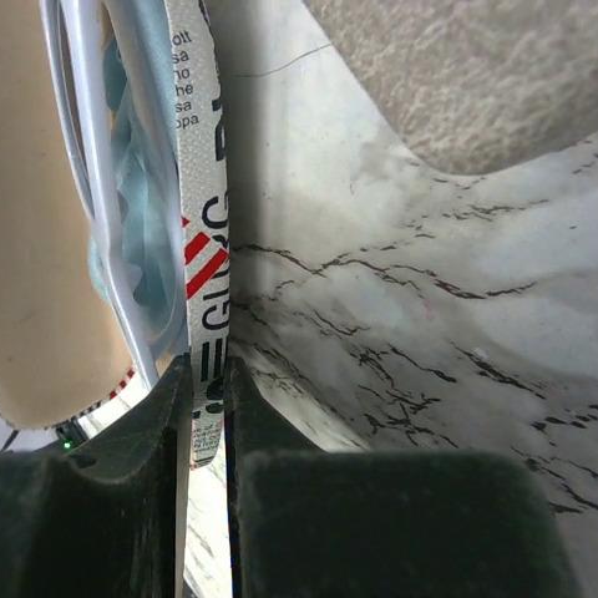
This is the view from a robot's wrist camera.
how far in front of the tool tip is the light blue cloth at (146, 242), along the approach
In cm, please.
2.6 cm

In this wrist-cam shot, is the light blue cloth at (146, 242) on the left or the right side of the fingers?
Left

